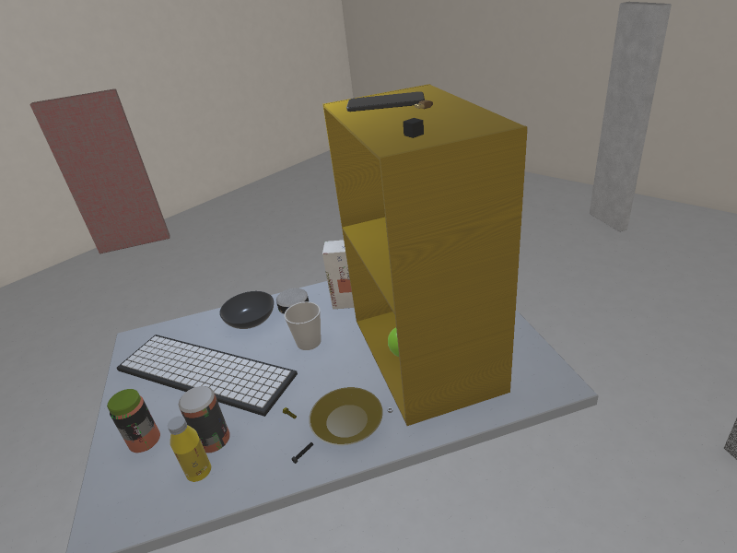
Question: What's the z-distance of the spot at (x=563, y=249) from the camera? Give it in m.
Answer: 2.765 meters.

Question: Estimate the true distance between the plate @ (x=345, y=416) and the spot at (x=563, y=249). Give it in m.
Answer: 2.143 meters.

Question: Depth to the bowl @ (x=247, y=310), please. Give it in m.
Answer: 1.345 meters.

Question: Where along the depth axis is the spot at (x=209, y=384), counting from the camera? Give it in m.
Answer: 1.100 meters.

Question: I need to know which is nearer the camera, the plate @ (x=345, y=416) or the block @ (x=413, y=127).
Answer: The block.

